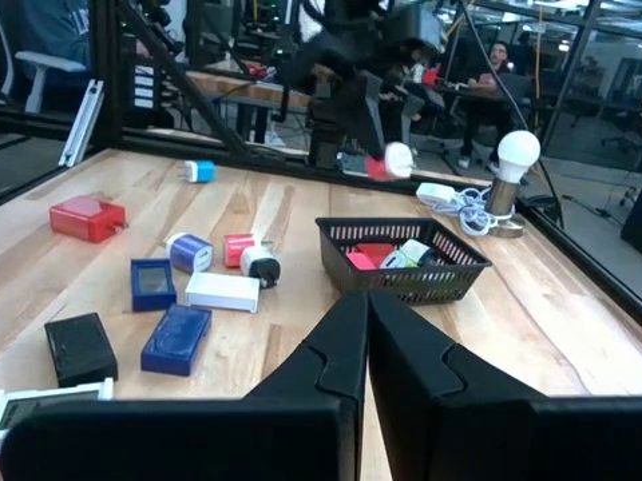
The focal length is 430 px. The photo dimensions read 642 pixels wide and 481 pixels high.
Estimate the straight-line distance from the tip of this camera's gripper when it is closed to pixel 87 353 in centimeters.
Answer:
25.8

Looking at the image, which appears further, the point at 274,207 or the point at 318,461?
the point at 274,207

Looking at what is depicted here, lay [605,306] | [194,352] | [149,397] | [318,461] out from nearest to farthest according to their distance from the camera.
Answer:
[318,461] < [149,397] < [194,352] < [605,306]

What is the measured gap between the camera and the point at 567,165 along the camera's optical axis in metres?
4.315

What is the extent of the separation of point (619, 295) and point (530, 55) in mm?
4250

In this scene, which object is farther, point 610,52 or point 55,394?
point 610,52

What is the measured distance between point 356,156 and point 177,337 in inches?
22.58

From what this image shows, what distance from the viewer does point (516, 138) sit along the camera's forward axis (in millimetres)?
621

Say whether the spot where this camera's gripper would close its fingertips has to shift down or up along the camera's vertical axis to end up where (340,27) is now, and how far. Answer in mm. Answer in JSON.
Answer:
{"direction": "up", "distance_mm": 239}

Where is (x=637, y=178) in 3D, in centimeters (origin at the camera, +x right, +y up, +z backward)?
(303.9, 59.8, -404.8)

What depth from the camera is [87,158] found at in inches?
26.71

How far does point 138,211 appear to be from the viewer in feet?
1.759

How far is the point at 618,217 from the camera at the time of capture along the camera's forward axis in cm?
369.4

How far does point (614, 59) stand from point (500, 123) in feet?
3.875

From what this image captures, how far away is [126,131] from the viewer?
2.438ft

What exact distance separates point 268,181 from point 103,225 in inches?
12.26

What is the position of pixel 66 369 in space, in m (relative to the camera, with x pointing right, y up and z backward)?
(-0.162, -0.082, -0.279)

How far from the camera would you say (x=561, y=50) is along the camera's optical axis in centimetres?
402.7

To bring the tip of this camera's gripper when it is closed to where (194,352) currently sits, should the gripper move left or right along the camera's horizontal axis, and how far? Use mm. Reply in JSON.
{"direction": "left", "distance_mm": 105}

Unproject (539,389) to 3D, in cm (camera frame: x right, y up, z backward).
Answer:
(18.1, -12.3, -35.2)

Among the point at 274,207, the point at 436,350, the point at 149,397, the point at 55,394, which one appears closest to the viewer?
the point at 436,350

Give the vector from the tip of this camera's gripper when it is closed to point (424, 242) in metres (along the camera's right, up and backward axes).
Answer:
(0.110, 0.016, -0.408)

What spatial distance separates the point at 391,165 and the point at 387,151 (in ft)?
0.060

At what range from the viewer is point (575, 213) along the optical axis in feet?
12.393

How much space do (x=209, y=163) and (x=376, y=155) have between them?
1.130 feet

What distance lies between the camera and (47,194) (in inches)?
21.13

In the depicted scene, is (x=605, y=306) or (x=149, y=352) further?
(x=605, y=306)
